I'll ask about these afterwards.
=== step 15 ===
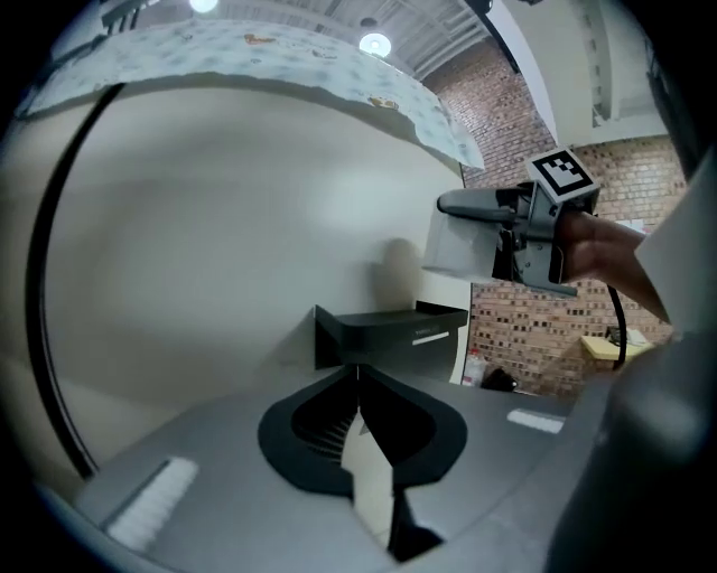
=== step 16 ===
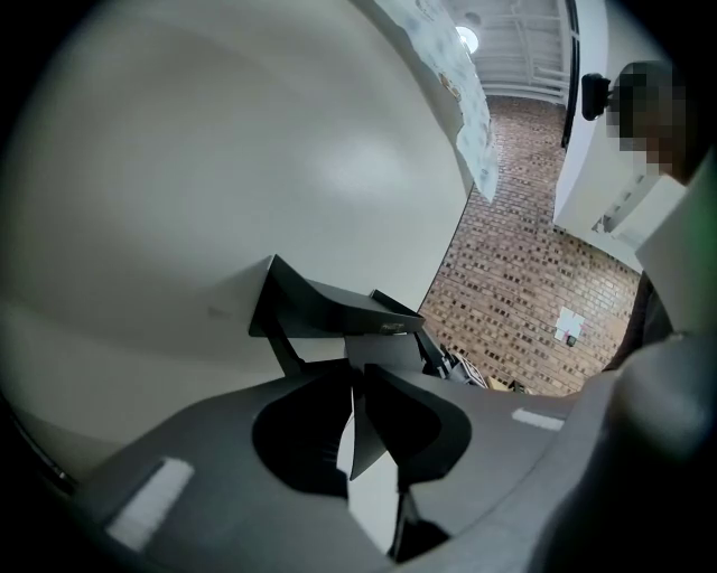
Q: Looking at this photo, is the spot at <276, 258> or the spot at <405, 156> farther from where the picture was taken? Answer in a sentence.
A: The spot at <405, 156> sits farther back.
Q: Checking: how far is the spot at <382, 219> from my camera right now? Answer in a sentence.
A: It's roughly 9.4 inches from the lens.
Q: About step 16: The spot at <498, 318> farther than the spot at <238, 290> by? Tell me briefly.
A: Just about 54.3 inches.
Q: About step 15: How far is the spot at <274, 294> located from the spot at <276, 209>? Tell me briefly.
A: 4.3 inches or so.
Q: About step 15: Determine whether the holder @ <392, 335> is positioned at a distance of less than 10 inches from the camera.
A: yep
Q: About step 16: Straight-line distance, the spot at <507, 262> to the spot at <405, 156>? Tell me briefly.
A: Just about 85.5 inches.
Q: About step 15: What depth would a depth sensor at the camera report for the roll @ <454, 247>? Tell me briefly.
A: About 7.1 inches from the camera.
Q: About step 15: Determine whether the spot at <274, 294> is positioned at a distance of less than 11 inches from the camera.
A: yep
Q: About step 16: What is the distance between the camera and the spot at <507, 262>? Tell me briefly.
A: Approximately 63.0 inches.
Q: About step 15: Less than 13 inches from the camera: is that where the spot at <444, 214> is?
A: yep
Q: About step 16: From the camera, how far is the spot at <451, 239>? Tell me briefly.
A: Around 17.1 inches.
